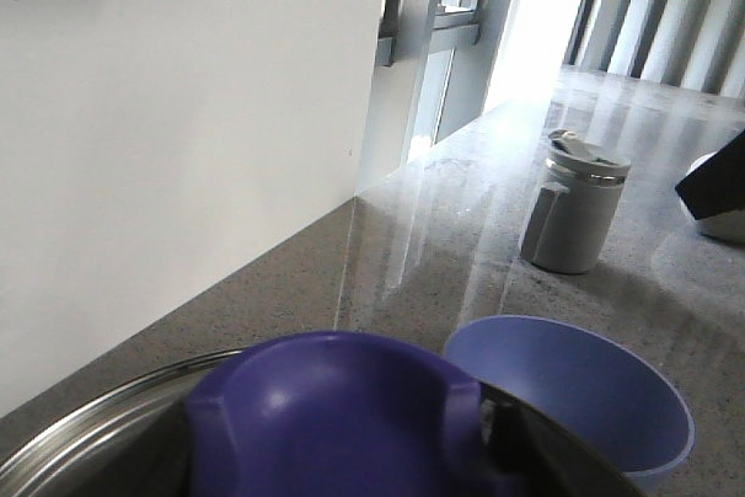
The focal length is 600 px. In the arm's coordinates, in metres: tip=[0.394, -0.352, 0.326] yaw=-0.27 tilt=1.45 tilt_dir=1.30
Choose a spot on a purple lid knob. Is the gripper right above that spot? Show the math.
Purple lid knob: pixel (352, 444)
Going straight down, the gripper lands at: (350, 443)
Offset right in the image ≈ -0.001 m
Offset up in the image ≈ -0.008 m
Image right, in the arm's axes = (cos(yaw), sin(yaw)) = (cos(-0.27), sin(-0.27)) = (0.964, -0.267)
Image up, in the arm's axes = (-sin(yaw), cos(yaw)) = (0.267, 0.964)
Move = offset right × image right + offset up × image up = -0.001 × (0.964, -0.267) + (-0.008) × (0.267, 0.964) = (-0.003, -0.007) m
New position = tip + move = (0.394, -0.352) + (-0.003, -0.007) = (0.391, -0.359) m
Length of the move = √((-0.003)² + (-0.007)²) = 0.008 m
Lined up (within 0.02 m)? 0.008 < 0.02, so yes
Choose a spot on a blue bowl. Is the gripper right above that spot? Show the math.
Blue bowl: pixel (585, 380)
Going straight down, the gripper lands at: (350, 443)
Offset right in the image ≈ 0.188 m
Offset up in the image ≈ 0.263 m
Image right, in the arm's axes = (cos(yaw), sin(yaw)) = (cos(-0.27), sin(-0.27)) = (0.964, -0.267)
Image up, in the arm's axes = (-sin(yaw), cos(yaw)) = (0.267, 0.964)
Move = offset right × image right + offset up × image up = 0.188 × (0.964, -0.267) + 0.263 × (0.267, 0.964) = (0.251, 0.203) m
New position = tip + move = (0.394, -0.352) + (0.251, 0.203) = (0.645, -0.149) m
Length of the move = √(0.251² + 0.203²) = 0.323 m
Lined up (within 0.02 m)? 0.323 ≥ 0.02, so no
